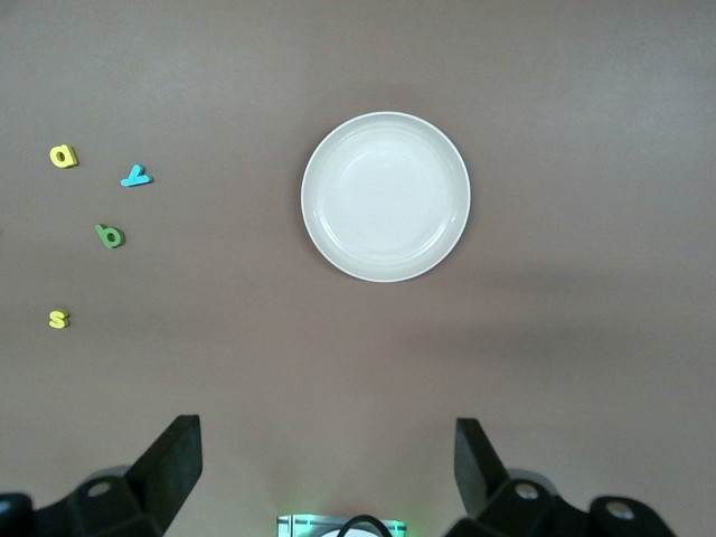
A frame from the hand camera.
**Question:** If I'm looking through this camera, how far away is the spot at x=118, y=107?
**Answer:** 51 cm

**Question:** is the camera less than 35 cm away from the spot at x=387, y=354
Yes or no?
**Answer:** no

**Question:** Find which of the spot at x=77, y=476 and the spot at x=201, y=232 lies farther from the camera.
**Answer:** the spot at x=77, y=476

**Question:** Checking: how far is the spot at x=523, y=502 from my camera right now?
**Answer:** 10 cm

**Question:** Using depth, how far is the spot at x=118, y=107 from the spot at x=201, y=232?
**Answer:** 17 cm

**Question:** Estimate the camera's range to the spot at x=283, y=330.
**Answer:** 58 cm

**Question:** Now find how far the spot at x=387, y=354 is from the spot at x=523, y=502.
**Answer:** 49 cm

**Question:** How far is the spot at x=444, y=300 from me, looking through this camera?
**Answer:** 56 cm

